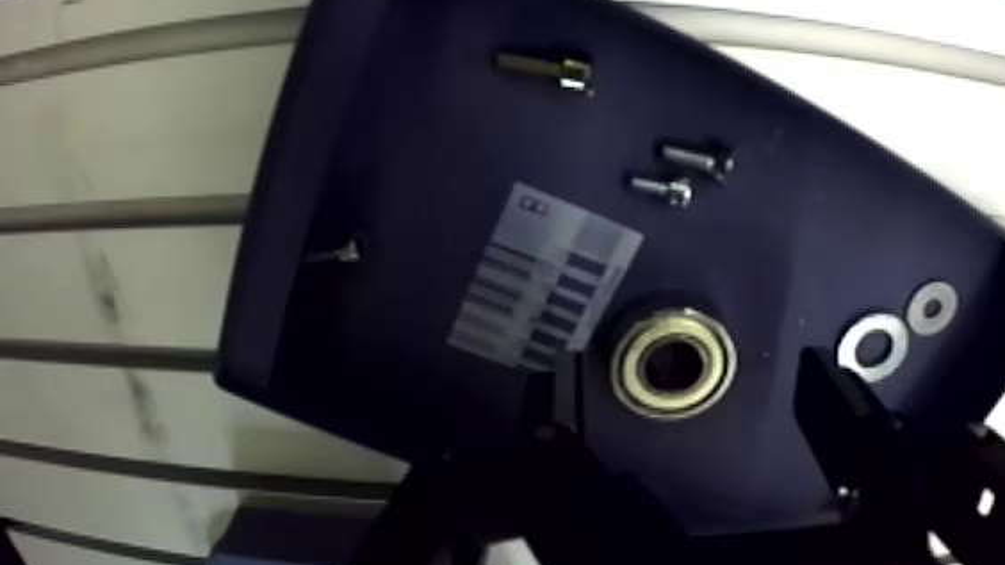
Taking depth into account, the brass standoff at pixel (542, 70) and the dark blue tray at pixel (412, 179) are 4 centimeters apart.
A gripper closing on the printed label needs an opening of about 4 centimeters.
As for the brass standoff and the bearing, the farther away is the bearing.
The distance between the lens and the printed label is 18 centimeters.
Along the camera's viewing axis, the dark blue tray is 17 centimeters out.
